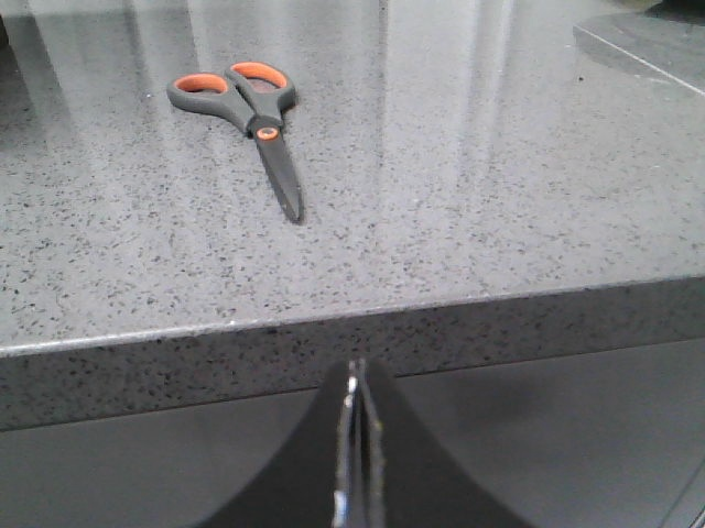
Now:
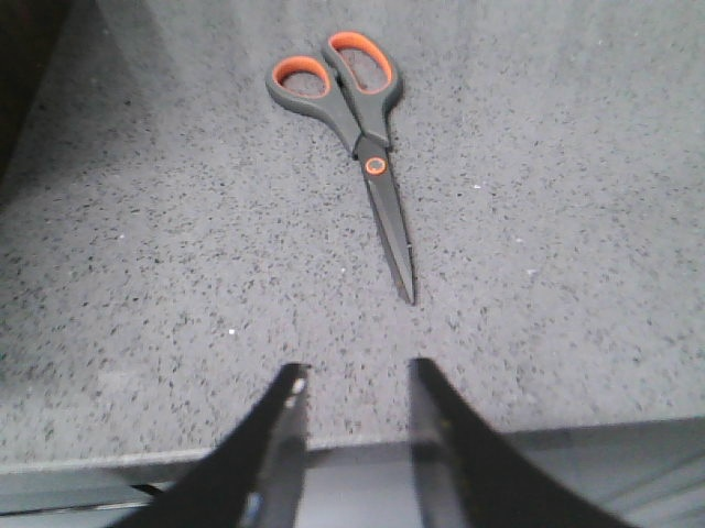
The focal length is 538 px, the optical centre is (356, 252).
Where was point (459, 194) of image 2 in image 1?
[349, 156]
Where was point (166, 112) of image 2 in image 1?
[65, 114]
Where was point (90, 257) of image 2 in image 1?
out of view
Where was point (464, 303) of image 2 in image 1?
[352, 222]
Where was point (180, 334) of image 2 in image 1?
[38, 254]
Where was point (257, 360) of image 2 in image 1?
[123, 269]
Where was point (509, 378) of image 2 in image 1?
[396, 269]
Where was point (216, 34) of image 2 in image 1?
[126, 73]
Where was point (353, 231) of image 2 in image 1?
[242, 181]
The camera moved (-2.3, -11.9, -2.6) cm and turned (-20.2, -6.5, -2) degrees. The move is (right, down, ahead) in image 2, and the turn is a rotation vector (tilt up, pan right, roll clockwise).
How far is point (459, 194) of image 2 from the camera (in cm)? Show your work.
In image 1: (349, 156)
Lens distortion: small
With the camera's turn undone = (349, 156) rotated by (20.2, 6.5, 2) degrees = (422, -63)
Disparity in y = -63 - 194 = -257 px
Pixels from centre = -63 - 252 = -315 px
Depth = (focal length * move down - pixels from centre * move ahead) / disparity = (538 * (-11.9) - (-315) * (-2.6)) / (-257) = (-6402.2 - 819) / (-257) = -7221.2 / (-257) = 28.1 cm
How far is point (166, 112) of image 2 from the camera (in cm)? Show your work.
In image 1: (65, 114)
Lens distortion: small
With the camera's turn undone = (65, 114) rotated by (20.2, 6.5, 2) degrees = (107, -114)
Disparity in y = -114 - 112 = -226 px
Pixels from centre = -114 - 252 = -366 px
Depth = (focal length * move down - pixels from centre * move ahead) / disparity = (538 * (-11.9) - (-366) * (-2.6)) / (-226) = (-6402.2 - 951.6) / (-226) = -7353.8 / (-226) = 32.5 cm
